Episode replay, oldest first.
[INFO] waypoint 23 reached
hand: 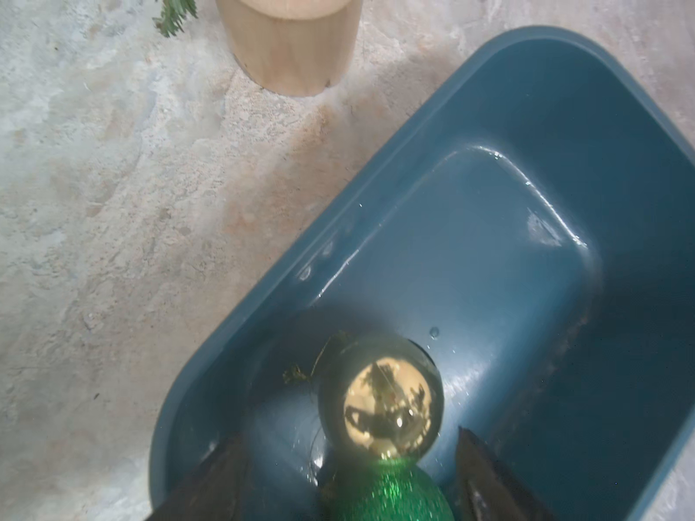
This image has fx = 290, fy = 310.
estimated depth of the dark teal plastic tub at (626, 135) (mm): 143
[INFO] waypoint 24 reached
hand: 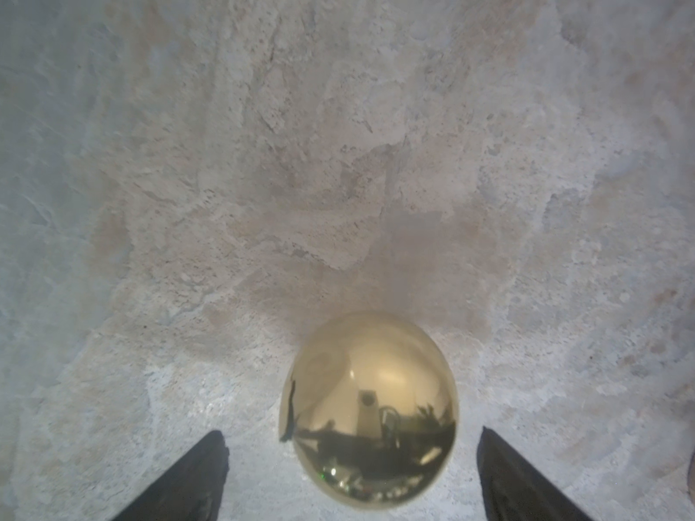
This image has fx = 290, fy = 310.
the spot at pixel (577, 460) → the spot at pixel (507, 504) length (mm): 108
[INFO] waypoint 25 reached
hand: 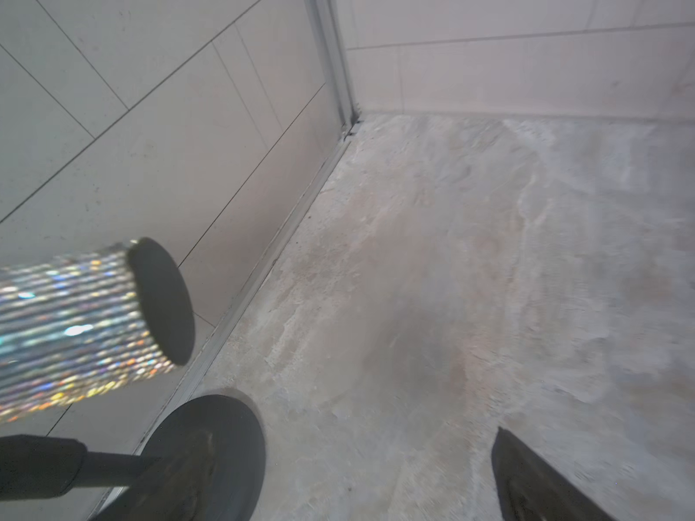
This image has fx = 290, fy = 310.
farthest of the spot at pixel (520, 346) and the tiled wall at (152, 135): tiled wall at (152, 135)
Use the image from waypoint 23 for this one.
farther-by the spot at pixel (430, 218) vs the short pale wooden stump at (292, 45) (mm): 34
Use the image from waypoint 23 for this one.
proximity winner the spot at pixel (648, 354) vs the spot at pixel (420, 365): spot at pixel (420, 365)
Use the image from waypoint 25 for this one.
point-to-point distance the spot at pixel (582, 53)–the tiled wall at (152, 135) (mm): 453
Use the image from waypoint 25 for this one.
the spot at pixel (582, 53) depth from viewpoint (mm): 328
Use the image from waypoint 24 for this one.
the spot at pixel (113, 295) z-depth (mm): 111
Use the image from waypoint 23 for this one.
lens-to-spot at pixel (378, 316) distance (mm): 164
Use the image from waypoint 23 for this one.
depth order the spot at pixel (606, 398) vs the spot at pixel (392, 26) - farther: spot at pixel (392, 26)
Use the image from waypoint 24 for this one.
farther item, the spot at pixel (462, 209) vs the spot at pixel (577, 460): spot at pixel (577, 460)
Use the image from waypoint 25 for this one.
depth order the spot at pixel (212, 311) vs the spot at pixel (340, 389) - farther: spot at pixel (212, 311)
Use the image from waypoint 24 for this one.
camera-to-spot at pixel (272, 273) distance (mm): 115
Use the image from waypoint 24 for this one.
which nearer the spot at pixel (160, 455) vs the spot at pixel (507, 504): spot at pixel (507, 504)
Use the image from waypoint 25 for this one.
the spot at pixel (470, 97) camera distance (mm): 408
